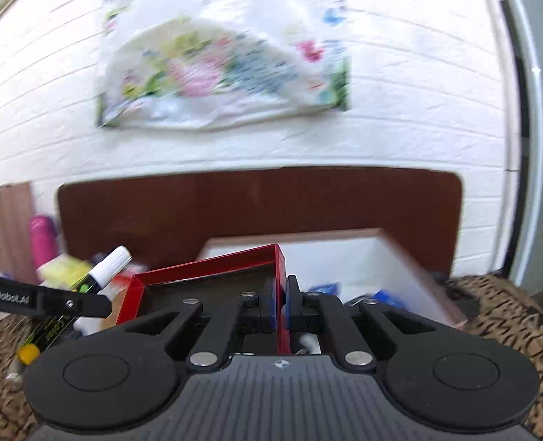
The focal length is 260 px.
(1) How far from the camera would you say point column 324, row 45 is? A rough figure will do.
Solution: 36 centimetres
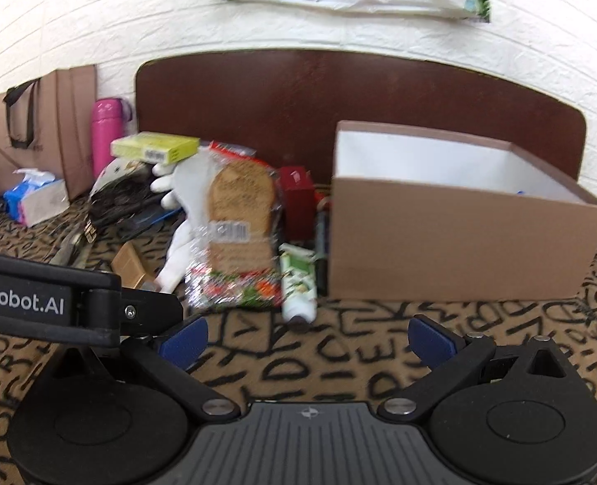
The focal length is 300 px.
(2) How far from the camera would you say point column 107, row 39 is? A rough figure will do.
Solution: 43 centimetres
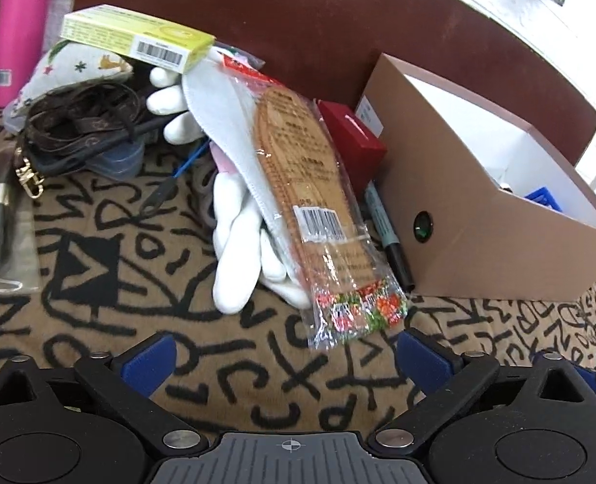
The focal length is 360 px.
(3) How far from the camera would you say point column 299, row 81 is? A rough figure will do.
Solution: 42 centimetres
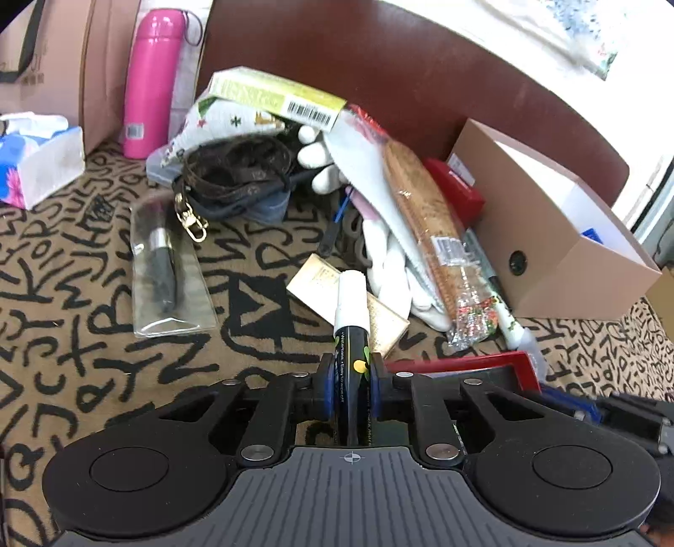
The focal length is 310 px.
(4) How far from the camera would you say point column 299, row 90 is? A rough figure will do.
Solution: 25 centimetres
